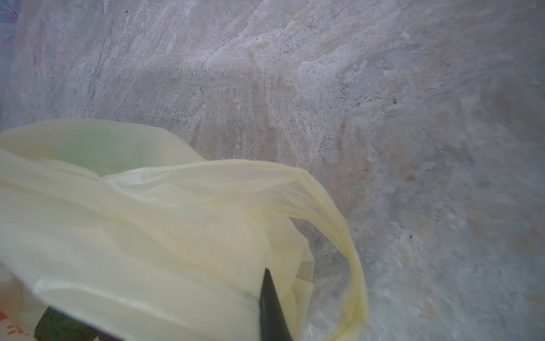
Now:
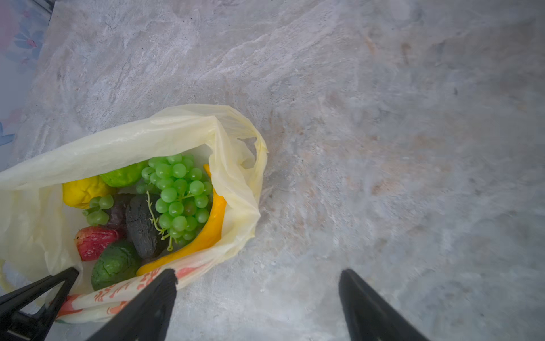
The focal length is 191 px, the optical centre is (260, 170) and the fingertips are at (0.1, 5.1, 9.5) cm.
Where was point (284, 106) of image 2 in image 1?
[372, 115]
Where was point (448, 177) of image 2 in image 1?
out of view
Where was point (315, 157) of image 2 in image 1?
[444, 234]
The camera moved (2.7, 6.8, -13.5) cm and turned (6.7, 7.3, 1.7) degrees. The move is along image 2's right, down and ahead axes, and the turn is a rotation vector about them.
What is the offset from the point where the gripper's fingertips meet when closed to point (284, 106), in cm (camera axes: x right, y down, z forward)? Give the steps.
In image 1: (372, 115)
Lens distortion: small
Without the rotation = (372, 115) rotated by (-6.7, -7.3, -1.7) degrees = (338, 138)
Parallax in x = 338 − 284 = 54 px
Pixels from centre = 338 − 260 = 78 px
Depth = (focal length × move right − pixels from centre × move ahead) ÷ parallax = (191 × 2.7 − 78 × (-13.5)) ÷ 54 = (515.7 − (-1053)) ÷ 54 = 1568.7 ÷ 54 = 29.1 cm
Right of the camera ≈ 3.6 cm
Down from the camera ≈ -9.1 cm
Offset = (right, down, depth) − fingertips = (3.6, -9.1, 29.1) − (0.1, 5.1, 9.5) = (3.5, -14.2, 19.6) cm
Between the fingers? no
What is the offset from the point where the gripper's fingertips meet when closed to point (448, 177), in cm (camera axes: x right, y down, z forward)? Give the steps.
In image 1: out of view, so can't triangulate
Depth by eye ≈ 22.8 cm
Right of the camera = (x − centre x) × depth ÷ focal length = (448 − 260) × 22.8 ÷ 191 = 22.4 cm
Down from the camera = (y − centre y) × depth ÷ focal length = (177 − 170) × 22.8 ÷ 191 = 0.8 cm
Offset = (right, down, depth) − fingertips = (22.4, 0.8, 22.8) − (0.1, 5.1, 9.5) = (22.3, -4.3, 13.3) cm
Between the fingers? no
